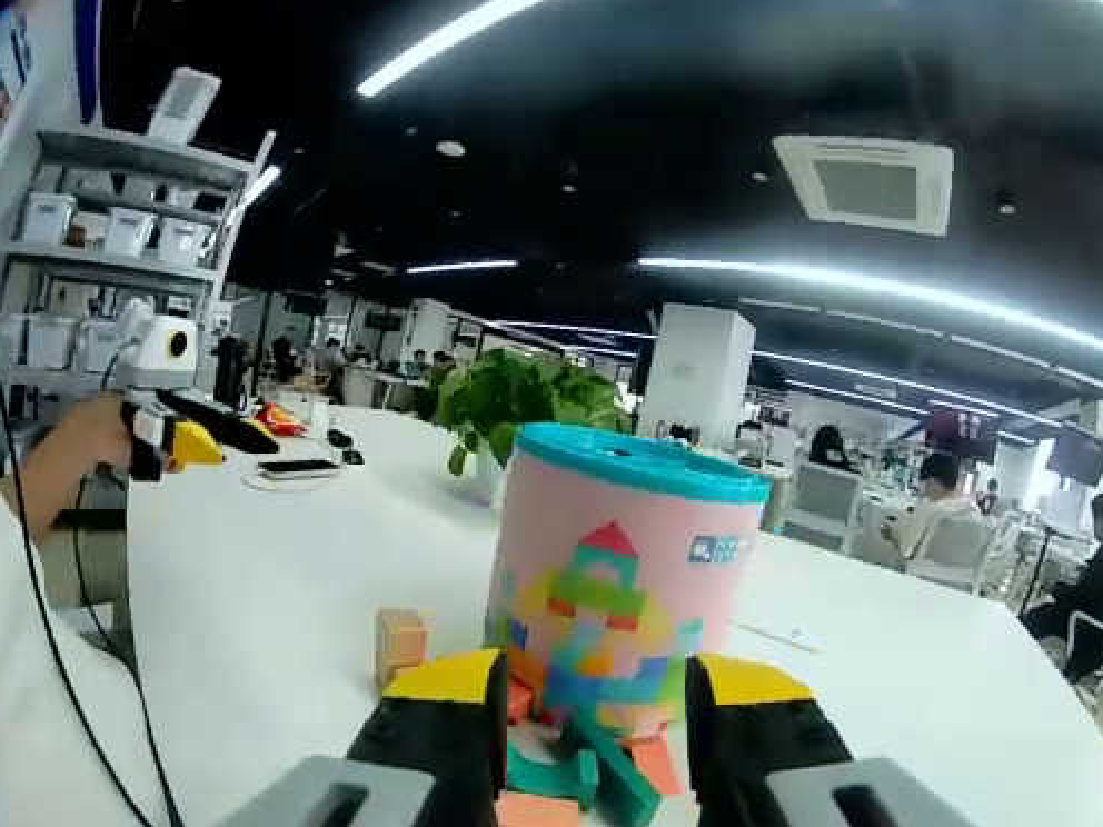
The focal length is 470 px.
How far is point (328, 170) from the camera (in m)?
3.405
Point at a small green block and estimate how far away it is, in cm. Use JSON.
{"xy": [628, 799], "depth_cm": 20.6}
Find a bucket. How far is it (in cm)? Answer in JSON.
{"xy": [623, 532], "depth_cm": 27.2}
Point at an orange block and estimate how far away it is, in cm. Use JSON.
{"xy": [648, 754], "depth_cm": 24.6}
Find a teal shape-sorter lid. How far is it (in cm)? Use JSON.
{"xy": [743, 487], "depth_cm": 28.3}
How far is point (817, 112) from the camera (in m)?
1.740
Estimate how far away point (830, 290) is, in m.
4.264
